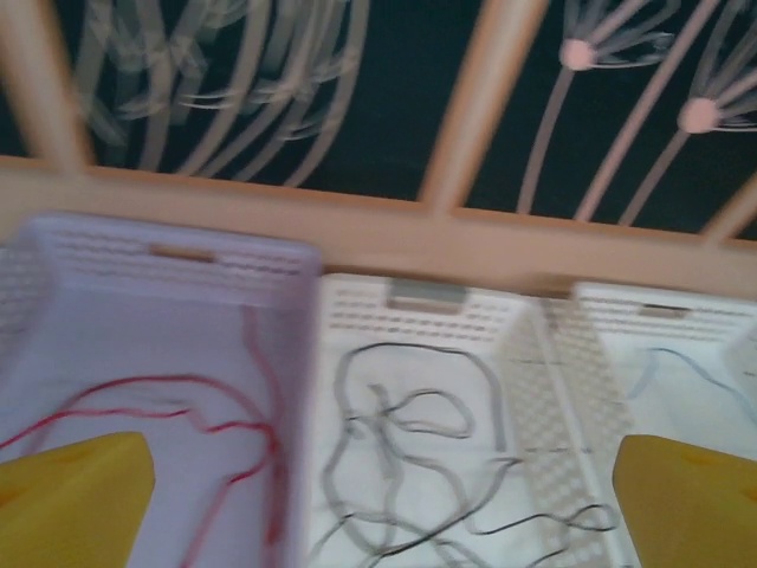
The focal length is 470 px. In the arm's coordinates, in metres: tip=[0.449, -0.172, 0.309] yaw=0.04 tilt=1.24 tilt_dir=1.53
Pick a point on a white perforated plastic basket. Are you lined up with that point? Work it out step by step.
White perforated plastic basket: at (495, 326)
Spot straight below the gripper: below the image
Offset right in the image ≈ 0.177 m
Offset up in the image ≈ 0.261 m
Image right, in the arm's axes = (cos(yaw), sin(yaw)) = (cos(0.04), sin(0.04)) = (0.999, 0.040)
Image up, in the arm's axes = (-sin(yaw), cos(yaw)) = (-0.040, 0.999)
Move = offset right · image right + offset up · image up = 0.177 · (0.999, 0.040) + 0.261 · (-0.040, 0.999) = (0.166, 0.268) m
New position = tip + move = (0.449, -0.172) + (0.166, 0.268) = (0.615, 0.096) m
Distance to move = √(0.166² + 0.268²) = 0.315 m
Lined up (within 0.02 m)? 0.315 ≥ 0.02, so no
